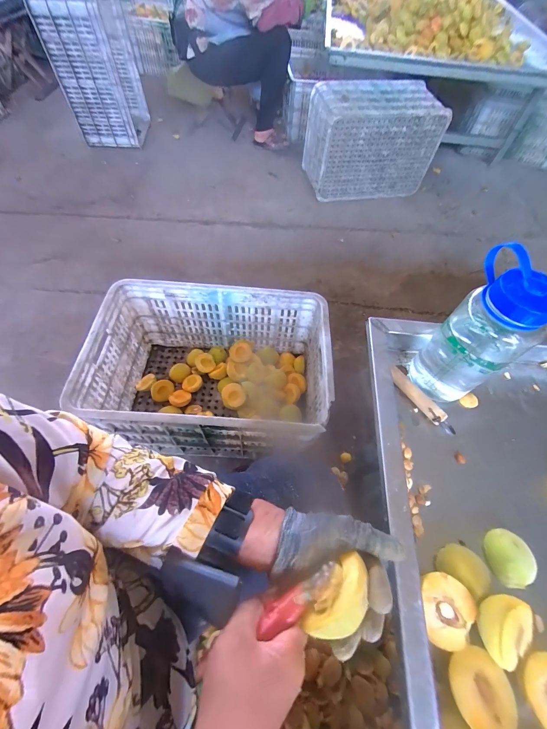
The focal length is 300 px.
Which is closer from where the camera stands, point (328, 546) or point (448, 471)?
point (328, 546)

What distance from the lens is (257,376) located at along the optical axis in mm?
866

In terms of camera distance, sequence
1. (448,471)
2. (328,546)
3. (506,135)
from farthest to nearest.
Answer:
(506,135)
(448,471)
(328,546)

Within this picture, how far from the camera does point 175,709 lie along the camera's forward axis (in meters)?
0.25

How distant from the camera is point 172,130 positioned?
159.2cm

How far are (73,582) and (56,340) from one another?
0.95m

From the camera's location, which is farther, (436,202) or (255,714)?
(436,202)

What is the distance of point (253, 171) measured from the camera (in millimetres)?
1481

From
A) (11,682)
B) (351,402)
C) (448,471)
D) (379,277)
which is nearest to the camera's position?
(11,682)

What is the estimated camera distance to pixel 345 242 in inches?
49.52

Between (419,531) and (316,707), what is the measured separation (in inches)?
12.61

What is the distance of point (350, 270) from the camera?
1.16 metres

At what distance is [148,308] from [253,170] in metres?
1.10

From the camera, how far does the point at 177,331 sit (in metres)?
0.88

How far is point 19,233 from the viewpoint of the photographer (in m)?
1.23

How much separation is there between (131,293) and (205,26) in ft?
4.34

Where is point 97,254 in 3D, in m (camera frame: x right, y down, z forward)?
(-0.722, -0.453, 1.215)

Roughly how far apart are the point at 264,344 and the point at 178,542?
2.273 feet

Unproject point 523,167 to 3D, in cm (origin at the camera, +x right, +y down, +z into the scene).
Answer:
(135.6, -107.2, 160.6)

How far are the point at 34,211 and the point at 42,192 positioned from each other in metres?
0.16

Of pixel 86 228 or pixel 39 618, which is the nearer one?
pixel 39 618

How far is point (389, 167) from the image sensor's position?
1.29 meters

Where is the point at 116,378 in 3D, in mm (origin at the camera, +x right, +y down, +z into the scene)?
(-395, 36, 746)
